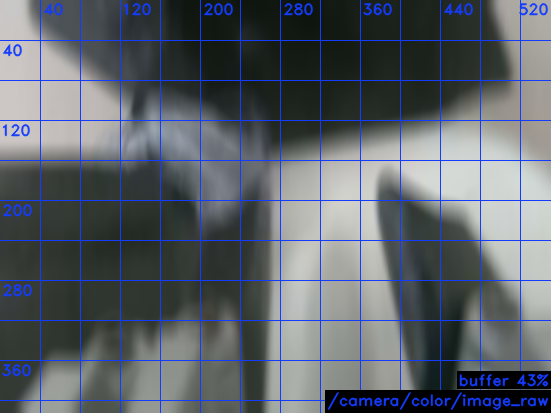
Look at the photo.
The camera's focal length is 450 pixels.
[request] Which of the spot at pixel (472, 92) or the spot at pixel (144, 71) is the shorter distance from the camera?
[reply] the spot at pixel (144, 71)
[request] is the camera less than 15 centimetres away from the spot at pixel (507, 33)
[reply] no
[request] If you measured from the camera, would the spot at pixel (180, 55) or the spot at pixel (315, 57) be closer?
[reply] the spot at pixel (180, 55)
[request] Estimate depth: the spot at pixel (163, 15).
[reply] 28.2 centimetres
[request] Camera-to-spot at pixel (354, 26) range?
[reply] 32.4 centimetres
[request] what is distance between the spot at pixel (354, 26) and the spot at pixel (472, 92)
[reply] 9.9 centimetres
